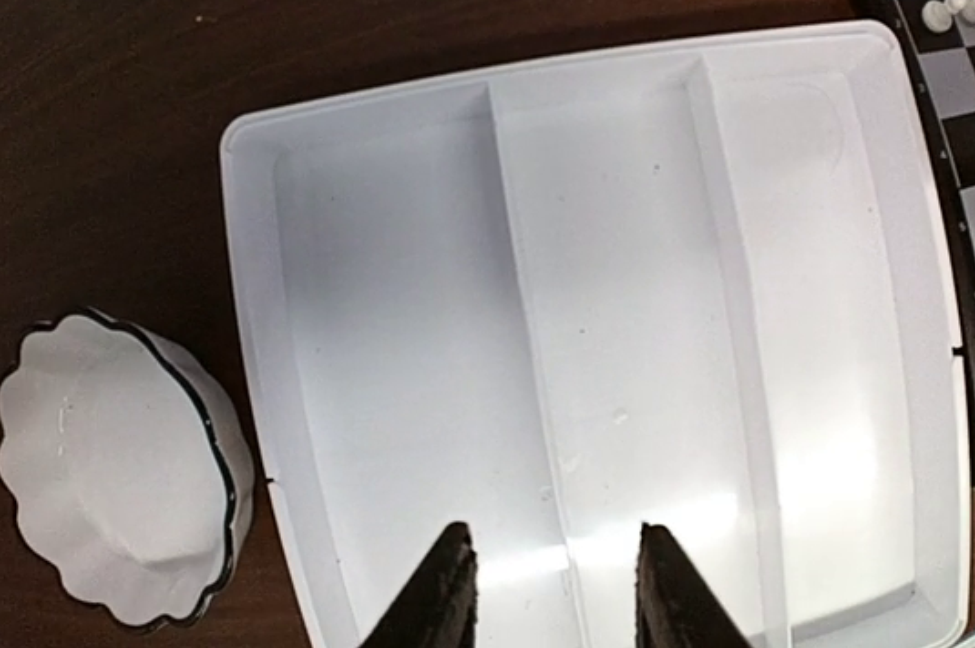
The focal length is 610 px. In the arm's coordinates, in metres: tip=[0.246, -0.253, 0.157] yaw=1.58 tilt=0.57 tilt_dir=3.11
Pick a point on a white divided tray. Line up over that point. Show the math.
White divided tray: pixel (565, 299)
Where the gripper would land: (549, 421)
Gap right in the image ~ 0.006 m
Gap up in the image ~ 0.048 m
Image right, in the arm's axes = (cos(yaw), sin(yaw)) = (cos(1.58), sin(1.58)) = (-0.009, 1.000)
Image up, in the arm's axes = (-sin(yaw), cos(yaw)) = (-1.000, -0.009)
Move = gap right * image right + gap up * image up = 0.006 * (-0.009, 1.000) + 0.048 * (-1.000, -0.009) = (-0.048, 0.006) m
Goal = tip + move = (0.246, -0.253) + (-0.048, 0.006) = (0.198, -0.247) m
Length of the move = sqrt((-0.048)**2 + 0.006**2) = 0.048 m
Lined up already (within 0.02 m)? 0.048 >= 0.02, so no
